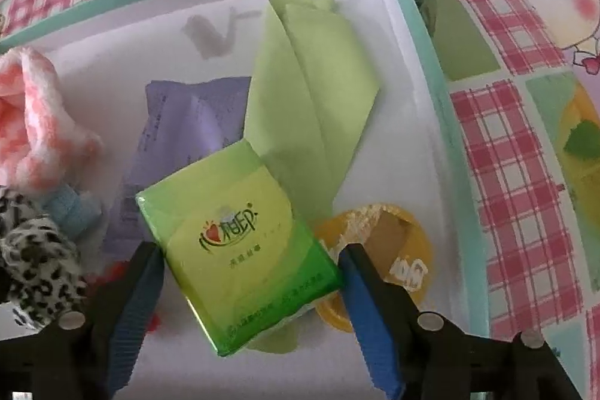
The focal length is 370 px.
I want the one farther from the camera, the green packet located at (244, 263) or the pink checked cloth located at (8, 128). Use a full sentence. Between the green packet located at (244, 263) and the pink checked cloth located at (8, 128), the more distant from the lens is the pink checked cloth.
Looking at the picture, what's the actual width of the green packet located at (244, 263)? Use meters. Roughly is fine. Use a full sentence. The estimated width of the green packet located at (244, 263) is 0.04 m.
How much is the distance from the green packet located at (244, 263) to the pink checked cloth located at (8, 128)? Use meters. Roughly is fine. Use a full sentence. In the real scene, the green packet located at (244, 263) and the pink checked cloth located at (8, 128) are separated by 0.17 m, point to point.
